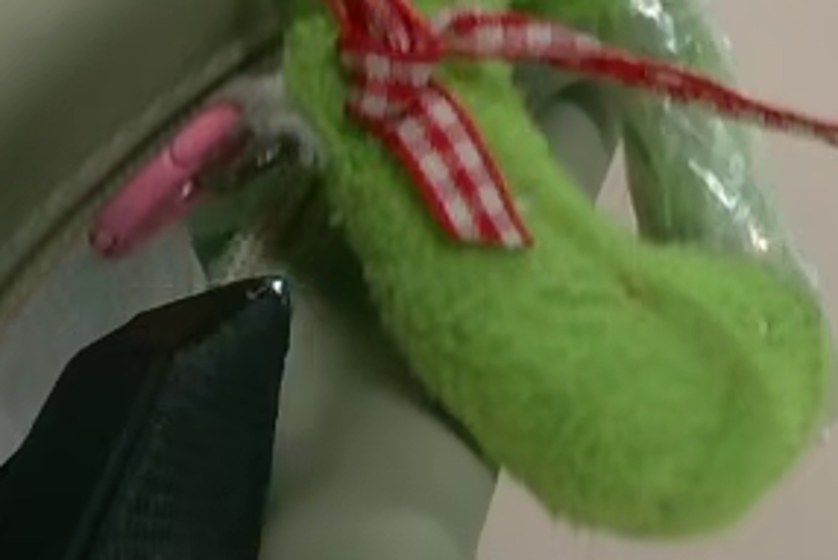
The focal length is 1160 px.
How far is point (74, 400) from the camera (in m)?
0.07
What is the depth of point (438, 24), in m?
0.12
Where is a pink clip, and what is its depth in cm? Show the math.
Location: (159, 192)
Edge pixels: (100, 252), (239, 113)
Span in pixels = √((239 − 100)² + (252 − 113)²) = 197 px
Real span ≈ 1.9 cm
Distance from the camera = focal length × real span / span in pixels = 1160 × 1.9 / 197 = 11.2 cm
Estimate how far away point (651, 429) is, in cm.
10.9
